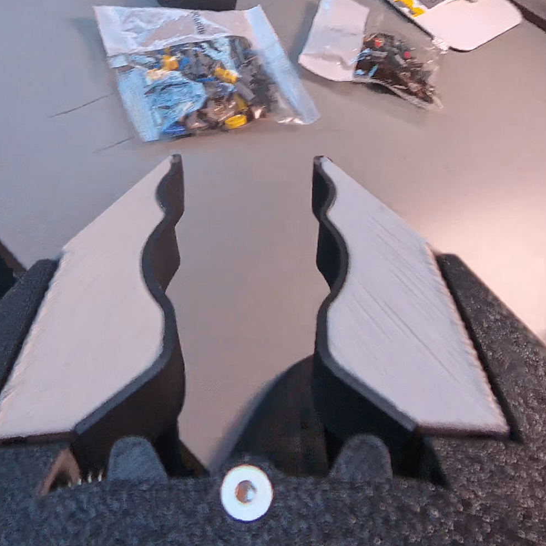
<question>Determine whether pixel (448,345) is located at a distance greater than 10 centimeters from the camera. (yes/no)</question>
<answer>no</answer>
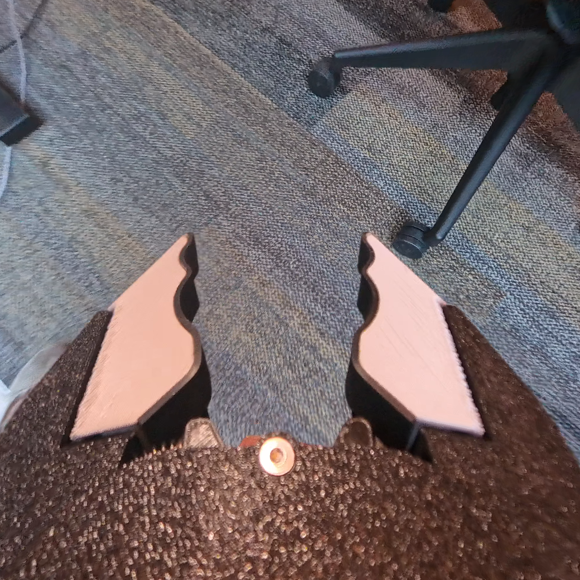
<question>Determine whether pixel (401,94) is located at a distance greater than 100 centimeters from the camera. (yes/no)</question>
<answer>no</answer>
